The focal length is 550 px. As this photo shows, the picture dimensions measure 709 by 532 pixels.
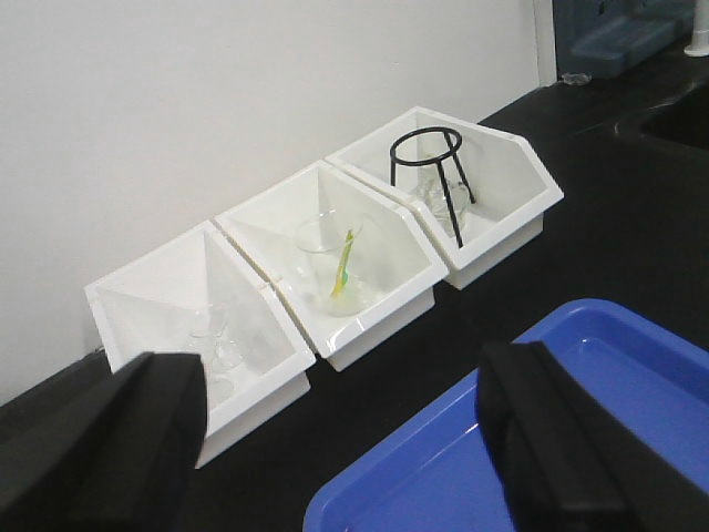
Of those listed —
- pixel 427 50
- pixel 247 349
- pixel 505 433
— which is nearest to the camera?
pixel 505 433

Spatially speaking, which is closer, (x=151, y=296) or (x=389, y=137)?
(x=151, y=296)

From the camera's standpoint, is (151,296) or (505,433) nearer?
(505,433)

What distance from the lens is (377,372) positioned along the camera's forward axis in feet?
1.774

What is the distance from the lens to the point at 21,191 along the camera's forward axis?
59.1 centimetres

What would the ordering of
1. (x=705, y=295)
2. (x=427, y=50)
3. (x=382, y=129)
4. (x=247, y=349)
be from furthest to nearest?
(x=427, y=50), (x=382, y=129), (x=247, y=349), (x=705, y=295)

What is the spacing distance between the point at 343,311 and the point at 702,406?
0.340 metres

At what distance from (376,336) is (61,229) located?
0.376 meters

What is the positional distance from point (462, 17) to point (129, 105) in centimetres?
48.2

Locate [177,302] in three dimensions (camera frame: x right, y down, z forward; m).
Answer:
(-0.194, 0.071, 0.659)

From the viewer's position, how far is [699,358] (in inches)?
16.75

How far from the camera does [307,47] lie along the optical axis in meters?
0.691

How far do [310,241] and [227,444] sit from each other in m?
0.270

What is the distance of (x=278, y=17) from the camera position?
0.658 metres

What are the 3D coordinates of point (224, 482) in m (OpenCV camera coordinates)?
(-0.103, 0.216, 0.495)

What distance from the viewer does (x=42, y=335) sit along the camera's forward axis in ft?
2.175

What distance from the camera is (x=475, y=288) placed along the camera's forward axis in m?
0.594

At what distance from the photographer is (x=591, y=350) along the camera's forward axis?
491mm

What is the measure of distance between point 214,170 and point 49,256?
0.697 ft

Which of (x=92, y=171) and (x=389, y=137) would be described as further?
(x=389, y=137)

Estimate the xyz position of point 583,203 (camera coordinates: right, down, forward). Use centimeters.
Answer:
(29.1, -4.7, 65.7)

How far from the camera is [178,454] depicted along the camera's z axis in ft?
0.334
